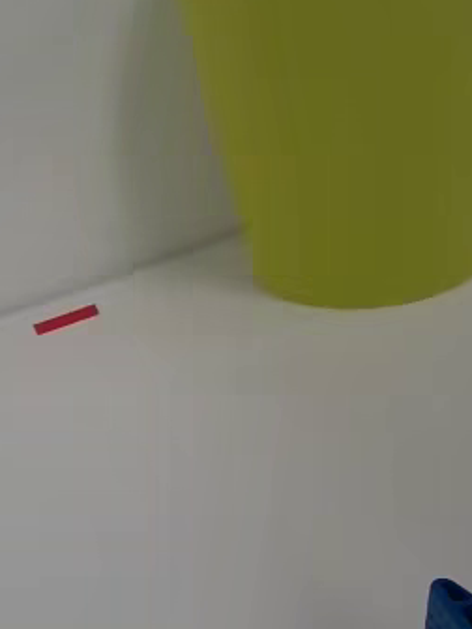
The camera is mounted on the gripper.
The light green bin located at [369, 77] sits 0.378 m from the camera.
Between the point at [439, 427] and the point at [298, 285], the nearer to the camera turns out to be the point at [439, 427].
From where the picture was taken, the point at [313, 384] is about 0.386 m away.
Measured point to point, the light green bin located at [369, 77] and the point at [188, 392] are 0.182 m apart.
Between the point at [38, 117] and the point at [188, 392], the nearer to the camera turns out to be the point at [188, 392].
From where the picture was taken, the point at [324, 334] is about 0.430 m away.
